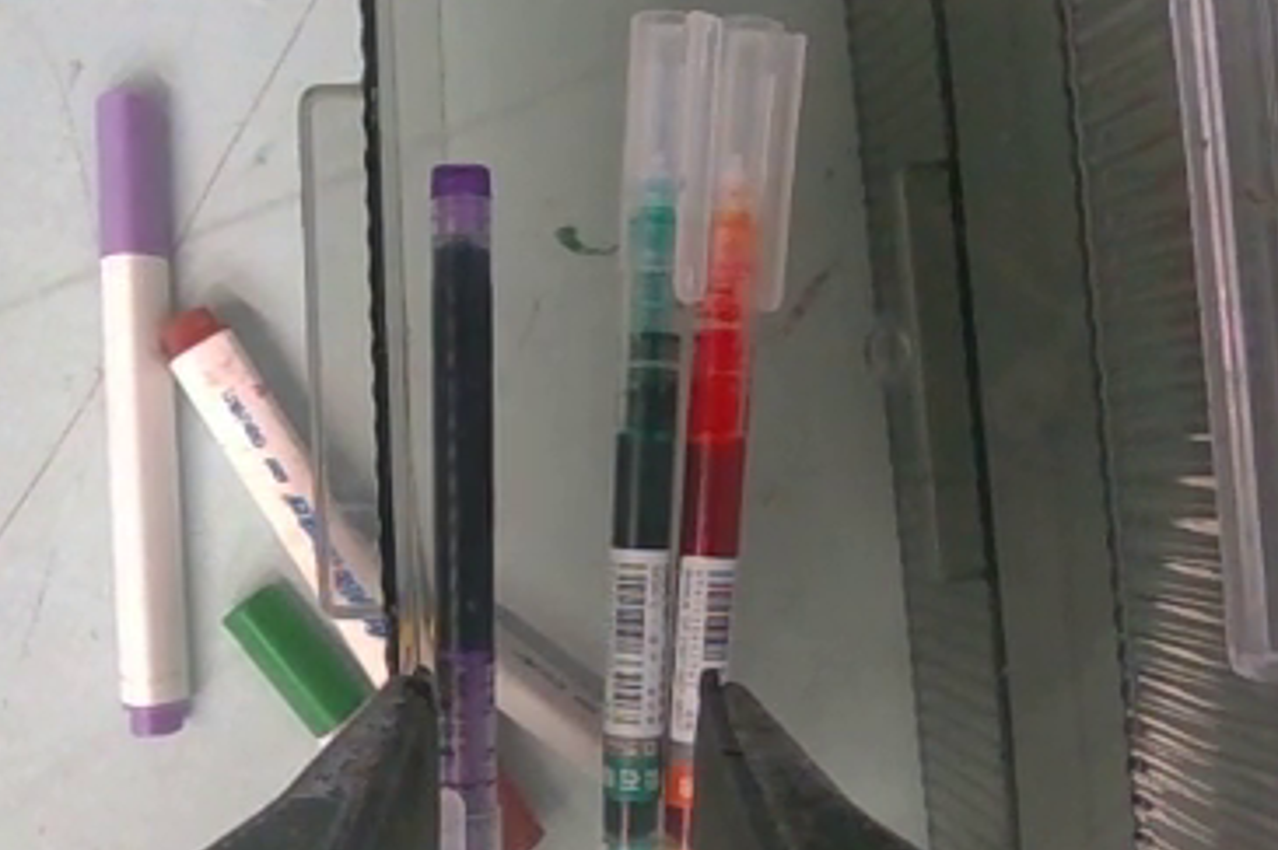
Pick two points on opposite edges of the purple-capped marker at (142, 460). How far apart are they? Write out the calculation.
Actual span ≈ 12.4 cm
Endpoints: (130, 85), (152, 735)
Span in pixels = √((152 − 130)² + (735 − 85)²) = 650 px
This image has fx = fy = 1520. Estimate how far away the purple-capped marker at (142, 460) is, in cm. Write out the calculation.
Distance from the camera = focal length × actual span ÷ span in pixels = 1520 × 12.4 ÷ 650 = 29.0 cm
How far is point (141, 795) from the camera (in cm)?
30.0
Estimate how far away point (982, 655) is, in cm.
25.1
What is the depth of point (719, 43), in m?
0.231
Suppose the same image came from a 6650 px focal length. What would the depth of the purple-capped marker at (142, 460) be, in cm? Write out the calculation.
Distance from the camera = focal length × actual span ÷ span in pixels = 6650 × 12.4 ÷ 650 = 126.9 cm
